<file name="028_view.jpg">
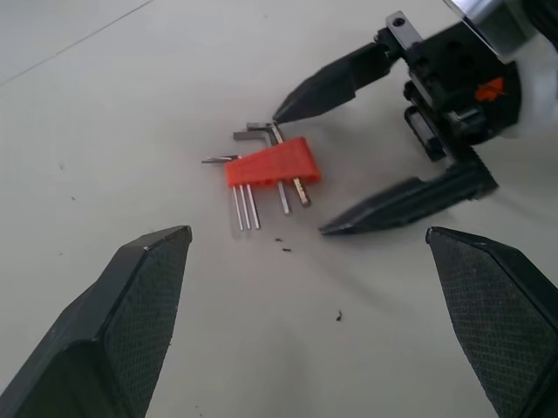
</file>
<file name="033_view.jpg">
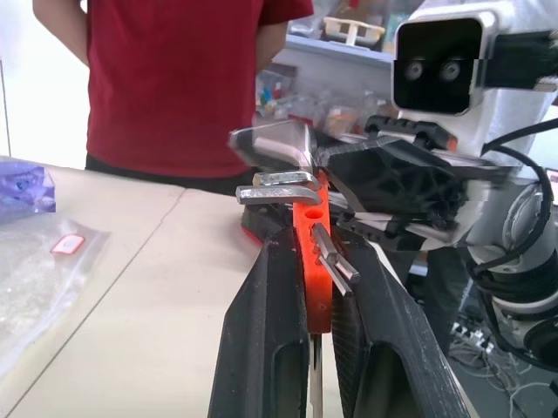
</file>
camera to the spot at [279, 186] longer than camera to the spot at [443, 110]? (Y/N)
N.
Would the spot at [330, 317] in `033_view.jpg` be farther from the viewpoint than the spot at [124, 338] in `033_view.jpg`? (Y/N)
N.
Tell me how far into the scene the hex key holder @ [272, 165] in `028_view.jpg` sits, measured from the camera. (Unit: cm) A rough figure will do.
Its depth is about 18 cm.
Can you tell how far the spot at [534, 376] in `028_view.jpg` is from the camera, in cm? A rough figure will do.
Approximately 6 cm.
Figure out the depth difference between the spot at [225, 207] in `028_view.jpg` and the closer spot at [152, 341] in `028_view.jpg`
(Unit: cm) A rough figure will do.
Around 10 cm, I think.
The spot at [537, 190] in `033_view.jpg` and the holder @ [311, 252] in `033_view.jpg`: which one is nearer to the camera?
Pretty sure it's the holder @ [311, 252] in `033_view.jpg`.
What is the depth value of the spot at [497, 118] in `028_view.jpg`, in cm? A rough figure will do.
It's about 15 cm away.
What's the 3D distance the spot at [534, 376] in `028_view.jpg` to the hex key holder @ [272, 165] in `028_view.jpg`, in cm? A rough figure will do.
Just about 14 cm.
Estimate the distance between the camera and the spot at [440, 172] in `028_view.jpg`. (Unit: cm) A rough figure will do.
Roughly 19 cm from the viewpoint.
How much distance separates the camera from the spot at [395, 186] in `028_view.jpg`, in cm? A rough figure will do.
16 cm or so.
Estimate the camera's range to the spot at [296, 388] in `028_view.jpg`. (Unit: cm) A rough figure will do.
It's about 12 cm away.
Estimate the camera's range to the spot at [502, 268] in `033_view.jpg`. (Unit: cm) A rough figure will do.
I'd say 25 cm.
